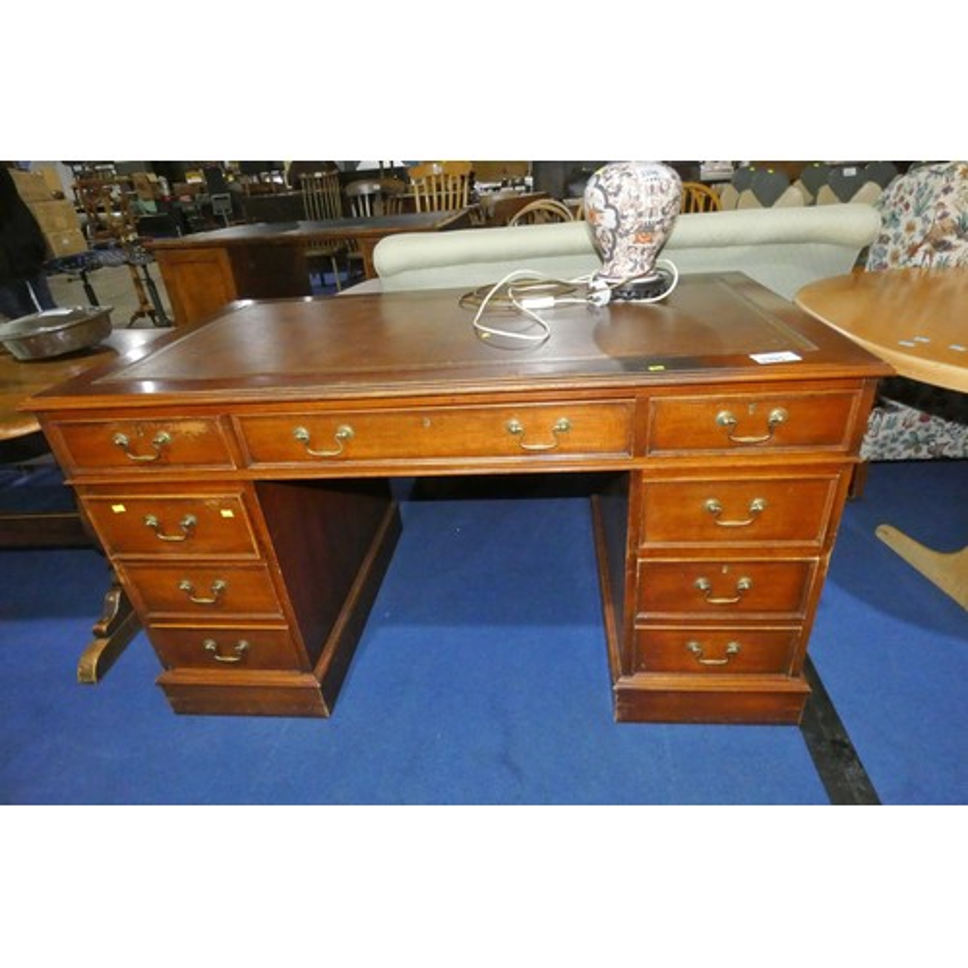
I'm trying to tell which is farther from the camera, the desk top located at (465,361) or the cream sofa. the cream sofa
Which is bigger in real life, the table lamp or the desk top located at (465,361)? the desk top
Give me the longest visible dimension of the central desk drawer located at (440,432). approx. 0.70m
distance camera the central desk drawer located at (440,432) approx. 1.29m
